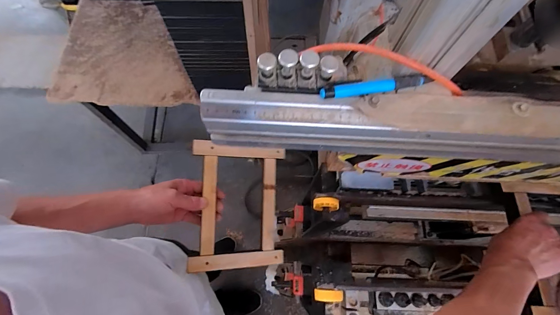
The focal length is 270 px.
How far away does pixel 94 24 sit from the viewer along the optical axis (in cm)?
112.8

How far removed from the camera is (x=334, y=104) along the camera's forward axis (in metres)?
0.290

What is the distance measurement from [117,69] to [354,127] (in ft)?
3.431

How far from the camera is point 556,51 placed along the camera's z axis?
1.847ft

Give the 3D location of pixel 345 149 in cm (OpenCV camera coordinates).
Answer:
(8.5, -1.1, 35.4)

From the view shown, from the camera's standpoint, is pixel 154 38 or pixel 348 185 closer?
pixel 348 185

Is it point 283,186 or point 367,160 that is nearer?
point 367,160

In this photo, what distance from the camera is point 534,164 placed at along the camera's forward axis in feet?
1.249

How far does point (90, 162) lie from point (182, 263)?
171.6 cm

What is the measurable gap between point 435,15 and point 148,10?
127.4 cm

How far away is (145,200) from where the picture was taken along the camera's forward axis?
1.516ft

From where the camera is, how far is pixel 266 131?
12.41 inches

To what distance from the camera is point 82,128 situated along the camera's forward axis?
1.940m

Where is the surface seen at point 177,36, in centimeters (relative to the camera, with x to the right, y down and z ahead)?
(-25.6, -30.1, 68.5)

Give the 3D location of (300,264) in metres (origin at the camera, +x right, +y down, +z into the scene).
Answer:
(0.073, 0.386, 0.988)

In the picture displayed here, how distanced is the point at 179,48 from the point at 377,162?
597 millimetres

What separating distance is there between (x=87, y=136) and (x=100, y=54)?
1093 mm

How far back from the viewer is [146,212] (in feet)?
1.538

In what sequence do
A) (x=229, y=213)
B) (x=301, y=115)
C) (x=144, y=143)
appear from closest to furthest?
(x=301, y=115) < (x=144, y=143) < (x=229, y=213)

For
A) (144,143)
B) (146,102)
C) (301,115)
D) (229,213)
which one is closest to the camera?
(301,115)

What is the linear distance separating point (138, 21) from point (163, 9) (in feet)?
2.181

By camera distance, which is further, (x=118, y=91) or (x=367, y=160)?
(x=118, y=91)

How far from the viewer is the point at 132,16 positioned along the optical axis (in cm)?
115.4
